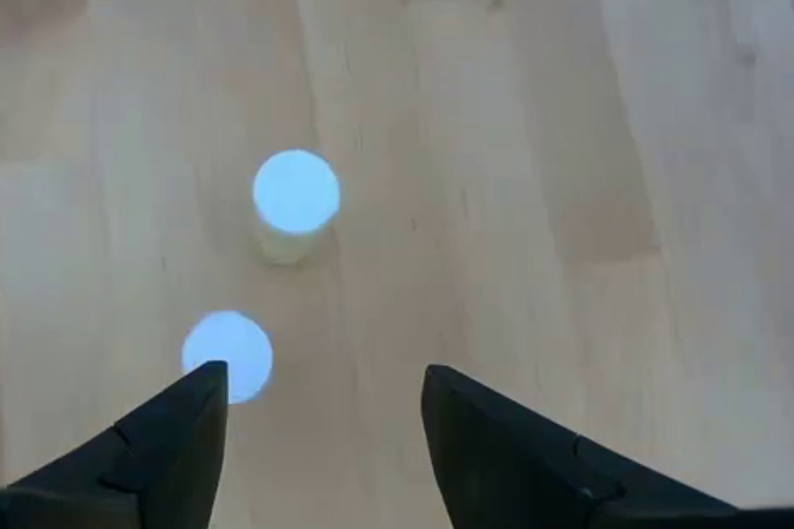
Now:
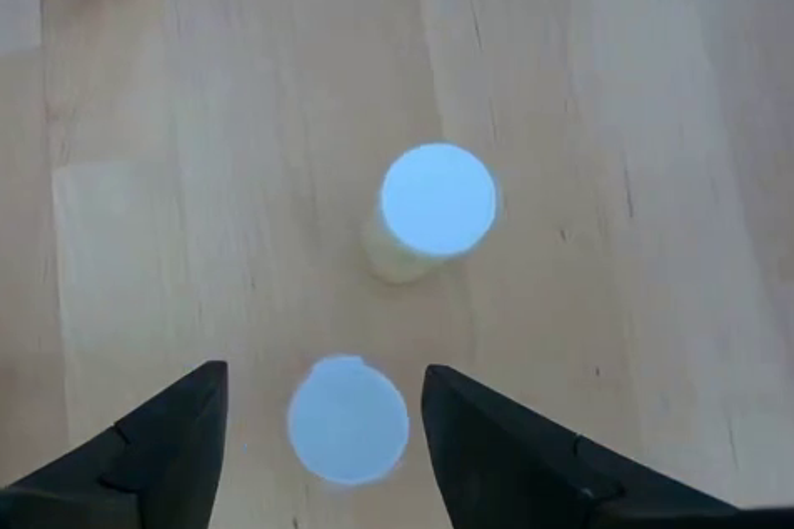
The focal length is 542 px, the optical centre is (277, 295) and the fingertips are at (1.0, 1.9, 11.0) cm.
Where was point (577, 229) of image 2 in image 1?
[423, 222]
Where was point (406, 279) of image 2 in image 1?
[289, 260]
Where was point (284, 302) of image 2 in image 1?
[190, 280]
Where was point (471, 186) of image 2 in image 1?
[318, 181]
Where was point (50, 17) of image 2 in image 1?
out of view
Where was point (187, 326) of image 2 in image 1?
[107, 301]
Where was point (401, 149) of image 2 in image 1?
[269, 155]
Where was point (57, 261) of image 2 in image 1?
out of view
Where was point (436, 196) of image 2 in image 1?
[293, 189]
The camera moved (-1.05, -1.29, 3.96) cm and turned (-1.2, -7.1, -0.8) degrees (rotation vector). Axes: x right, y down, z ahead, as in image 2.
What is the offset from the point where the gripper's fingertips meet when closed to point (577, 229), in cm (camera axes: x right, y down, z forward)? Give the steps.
In image 1: (423, 222)
Lens distortion: small
Without the rotation = (423, 222) rotated by (1.2, 7.1, 0.8) degrees = (500, 210)
Parallax in x = 500 - 577 = -77 px
Pixels from centre = 500 - 277 = 223 px
Depth = (focal length · move right - pixels from centre · move ahead) / parallax = (542 · (-1.05) - 223 · 3.96) / (-77) = (-569.1 - 883.08) / (-77) = -1452.18 / (-77) = 18.9 cm
Right of the camera = (x - centre x) · depth / focal length = (577 - 277) · 18.9 / 542 = 10.5 cm
Down from the camera = (y - centre y) · depth / focal length = (229 - 295) · 18.9 / 542 = -2.3 cm
From the fingertips = (right, down, depth) - fingertips = (10.5, -2.3, 18.9) - (1.0, 1.9, 11.0) = (9.5, -4.2, 7.9) cm
Would closing now pinch that exact spot? no
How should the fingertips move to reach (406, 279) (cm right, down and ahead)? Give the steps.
In image 1: (289, 260)
Lens distortion: small
Without the rotation = (289, 260) rotated by (1.2, 7.1, 0.8) degrees = (357, 249)
Parallax in x = 357 - 406 = -49 px
Pixels from centre = 357 - 277 = 80 px
Depth = (focal length · move right - pixels from centre · move ahead) / parallax = (542 · (-1.05) - 80 · 3.96) / (-49) = (-569.1 - 316.8) / (-49) = -885.9 / (-49) = 18.1 cm
Right of the camera = (x - centre x) · depth / focal length = (406 - 277) · 18.1 / 542 = 4.3 cm
Down from the camera = (y - centre y) · depth / focal length = (279 - 295) · 18.1 / 542 = -0.5 cm
From the fingertips = (right, down, depth) - fingertips = (4.3, -0.5, 18.1) - (1.0, 1.9, 11.0) = (3.3, -2.4, 7.1) cm
Would closing now pinch that exact spot? no
